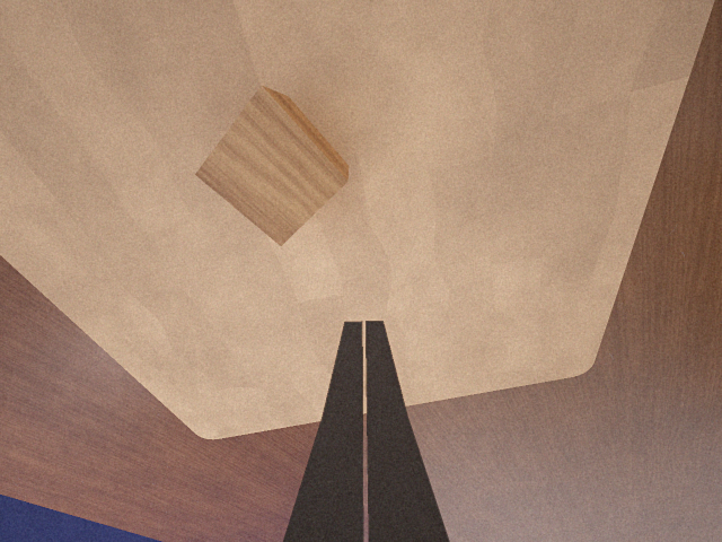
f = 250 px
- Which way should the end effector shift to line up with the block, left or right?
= left
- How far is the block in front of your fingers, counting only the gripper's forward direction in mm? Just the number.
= 17
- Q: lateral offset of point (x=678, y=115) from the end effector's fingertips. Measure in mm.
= right 136
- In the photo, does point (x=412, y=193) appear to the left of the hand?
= no
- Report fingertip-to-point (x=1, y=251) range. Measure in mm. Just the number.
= 191
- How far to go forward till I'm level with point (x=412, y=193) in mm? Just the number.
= 54
